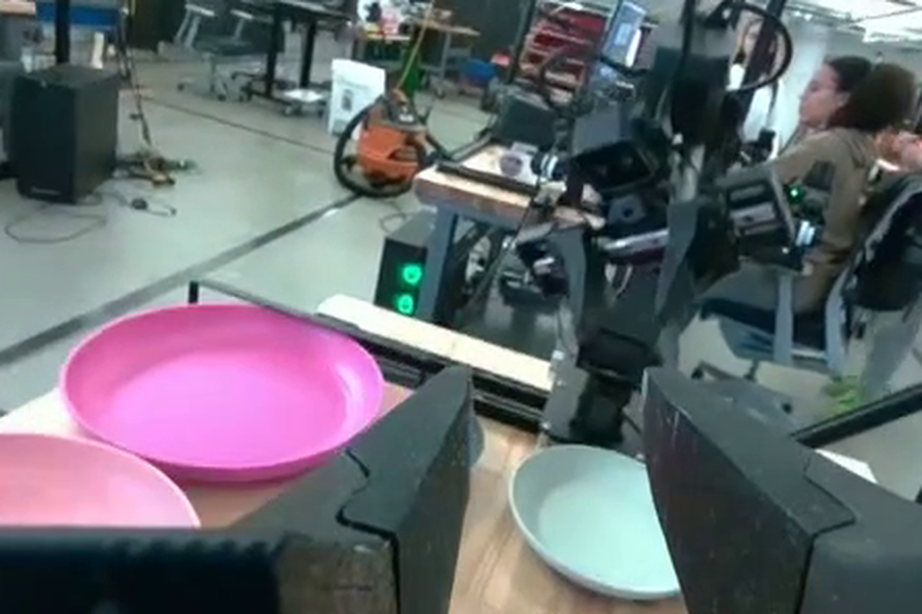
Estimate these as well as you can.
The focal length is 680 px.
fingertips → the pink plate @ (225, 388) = 0.404 metres
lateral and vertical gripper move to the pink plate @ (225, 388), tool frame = left 0.201 metres and down 0.169 metres
